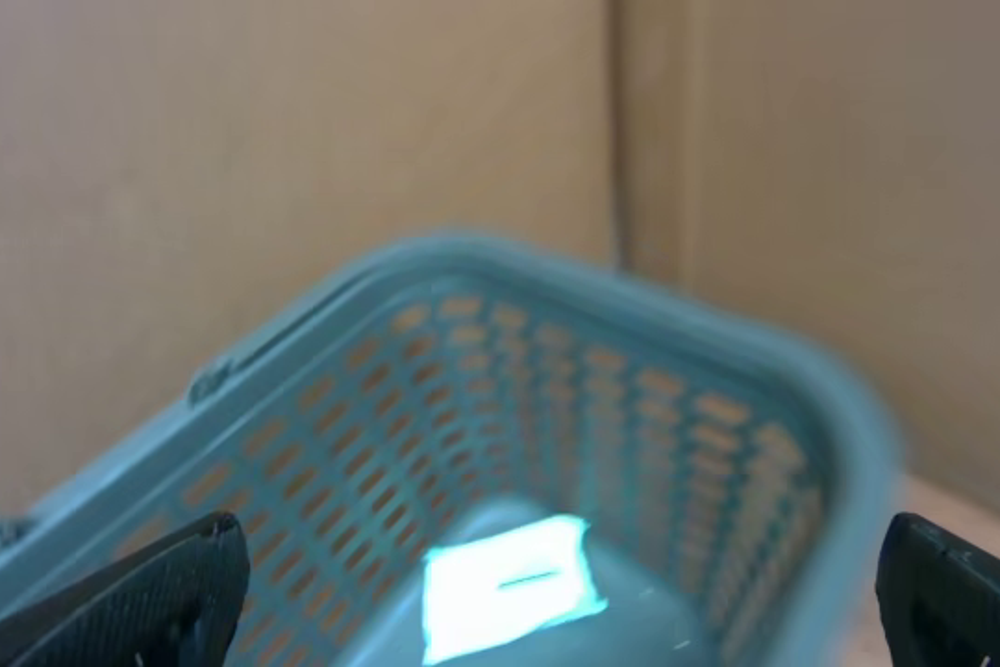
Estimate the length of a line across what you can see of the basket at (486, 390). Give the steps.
Actual size ≈ 33.5 cm
Opposite edges: (113, 450), (895, 450)
Apparent size = 895 − 113 = 782 px
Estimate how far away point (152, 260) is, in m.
0.329
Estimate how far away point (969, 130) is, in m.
0.374
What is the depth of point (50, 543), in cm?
25.1
